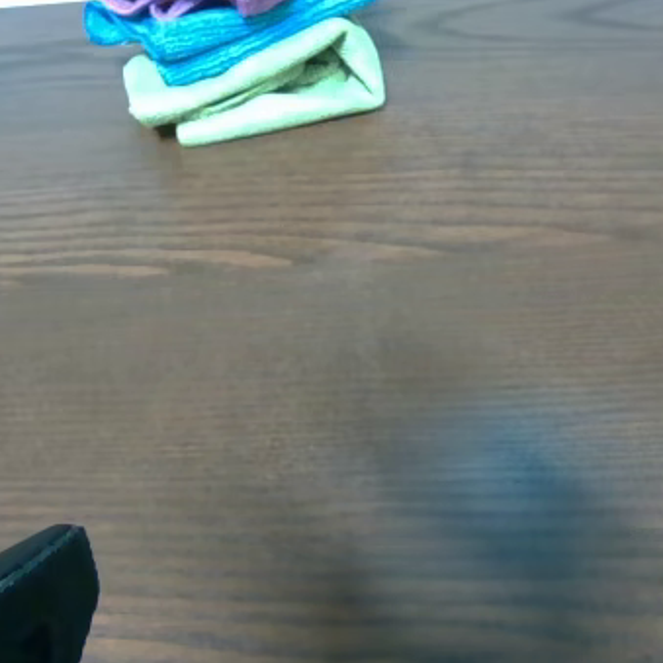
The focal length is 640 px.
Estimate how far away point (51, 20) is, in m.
0.519
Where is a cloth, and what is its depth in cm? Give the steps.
Position in the image: (308, 81)
Endpoints: (129, 107), (377, 61)
Apparent span = √((377 - 129)² + (107 - 61)²) = 252 px
Real span ≈ 14.8 cm
Distance from the camera = focal length × real span / apparent span = 640 × 14.8 / 252 = 37.6 cm
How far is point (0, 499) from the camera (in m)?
0.240
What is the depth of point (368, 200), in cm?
34.3
